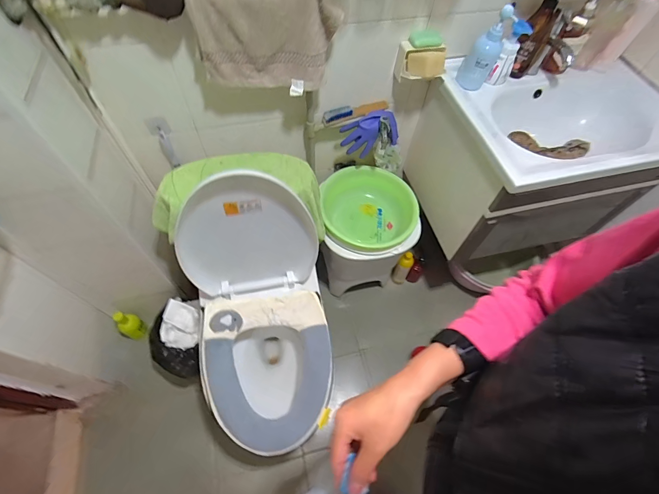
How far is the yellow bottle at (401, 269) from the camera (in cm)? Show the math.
Endpoints: (411, 251), (395, 283)
True size ≈ 15.5 cm
Apparent size = √((411 - 395)² + (283 - 251)²) = 36 px
Focal length ≈ 340 px
Distance = focal length × true size / apparent size = 340 × 15.5 / 36 = 146.4 cm
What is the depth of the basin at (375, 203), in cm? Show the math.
Endpoints: (320, 208), (419, 208)
True size ≈ 35.1 cm
Apparent size = 419 - 320 = 99 px
Distance = focal length × true size / apparent size = 340 × 35.1 / 99 = 120.5 cm
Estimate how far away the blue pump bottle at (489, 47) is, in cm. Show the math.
Endpoints: (514, 7), (462, 88)
True size ≈ 26.0 cm
Apparent size = √((514 - 462)² + (88 - 7)²) = 96 px
Distance = focal length × true size / apparent size = 340 × 26.0 / 96 = 92.1 cm
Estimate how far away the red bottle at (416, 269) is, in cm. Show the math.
Endpoints: (422, 258), (411, 283)
True size ≈ 11.8 cm
Apparent size = √((422 - 411)² + (283 - 258)²) = 27 px
Distance = focal length × true size / apparent size = 340 × 11.8 / 27 = 148.6 cm
